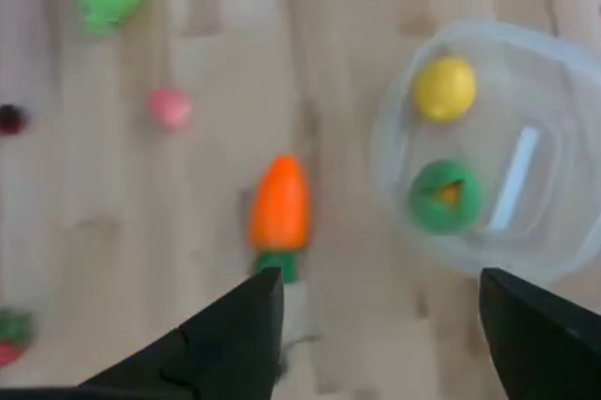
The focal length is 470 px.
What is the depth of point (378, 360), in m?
0.34
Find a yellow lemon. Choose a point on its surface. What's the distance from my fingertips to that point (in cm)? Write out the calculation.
Where the fingertips would meet: pixel (394, 289), depth: about 10.9 cm
Yellow lemon: pixel (445, 85), depth: about 32.2 cm
Forward = object depth - fingertip depth = 32.2 - 10.9 = 21.3 cm
Right of the fingertips: about 5.6 cm
Down from the fingertips: about -10.5 cm
Distance = sqrt(forward^2 + right^2 + down^2) = sqrt(21.3^2 + 5.6^2 + (-10.5)^2) = 24.4 cm
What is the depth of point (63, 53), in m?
0.36
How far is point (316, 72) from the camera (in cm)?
36.7
